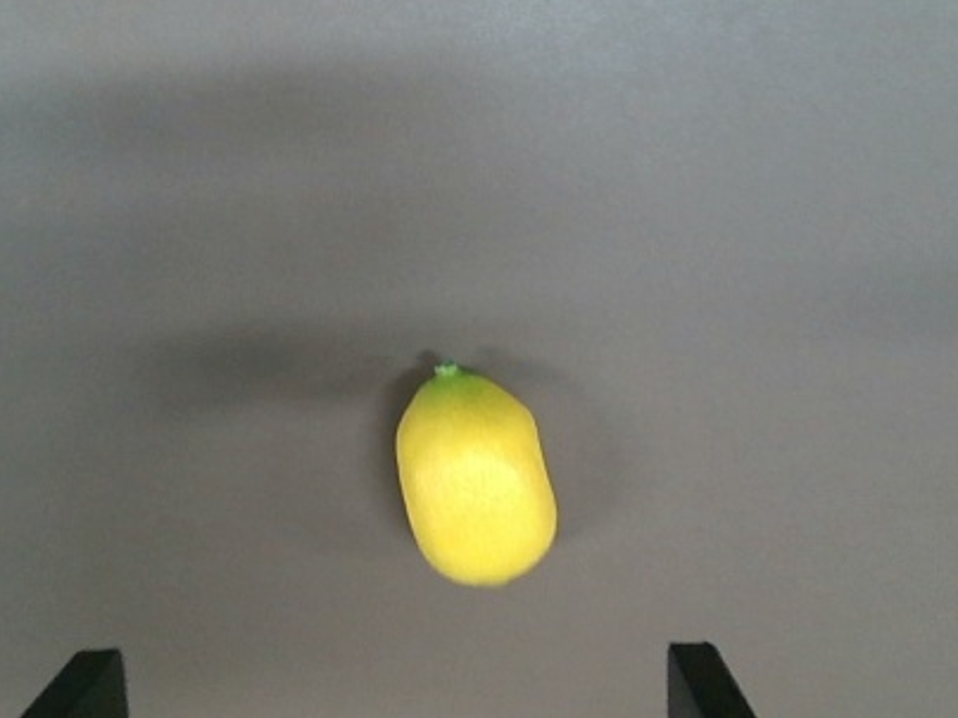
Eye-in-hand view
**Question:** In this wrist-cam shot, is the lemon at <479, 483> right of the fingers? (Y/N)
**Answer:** Y.

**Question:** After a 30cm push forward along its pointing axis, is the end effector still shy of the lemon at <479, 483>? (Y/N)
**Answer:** N.

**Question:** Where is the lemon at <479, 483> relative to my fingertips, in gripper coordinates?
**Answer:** 2.0cm to the right, 2.2cm down, 18.0cm forward.

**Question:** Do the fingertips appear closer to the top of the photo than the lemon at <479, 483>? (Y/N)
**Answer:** N.

